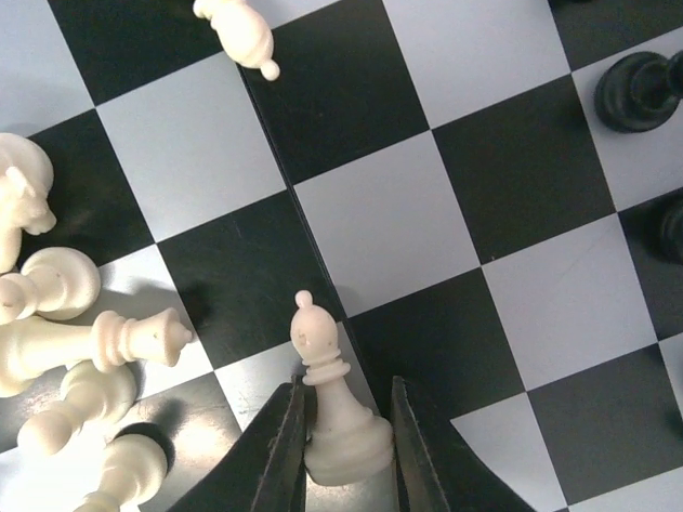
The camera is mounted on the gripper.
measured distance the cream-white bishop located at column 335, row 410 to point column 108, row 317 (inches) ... 2
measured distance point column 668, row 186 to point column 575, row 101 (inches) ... 1
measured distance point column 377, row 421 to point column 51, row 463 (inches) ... 3
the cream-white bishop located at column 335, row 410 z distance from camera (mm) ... 85
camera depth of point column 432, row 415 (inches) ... 3
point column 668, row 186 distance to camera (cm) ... 9
